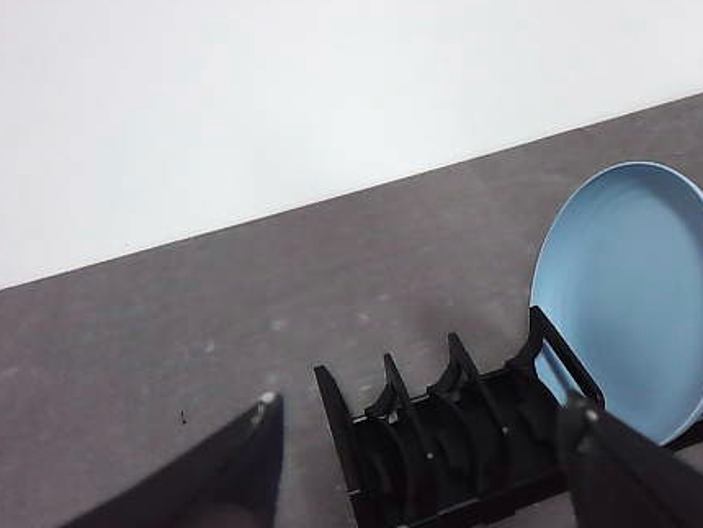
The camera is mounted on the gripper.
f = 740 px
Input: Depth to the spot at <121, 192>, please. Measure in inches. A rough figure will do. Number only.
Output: 33
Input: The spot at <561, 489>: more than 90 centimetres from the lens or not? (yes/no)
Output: no
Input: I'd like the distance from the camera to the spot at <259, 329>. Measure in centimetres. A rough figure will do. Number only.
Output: 71
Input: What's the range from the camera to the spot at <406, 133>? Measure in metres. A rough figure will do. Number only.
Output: 0.87
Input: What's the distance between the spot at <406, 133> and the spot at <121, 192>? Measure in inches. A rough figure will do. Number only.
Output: 13
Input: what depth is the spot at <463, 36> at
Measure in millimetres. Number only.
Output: 824
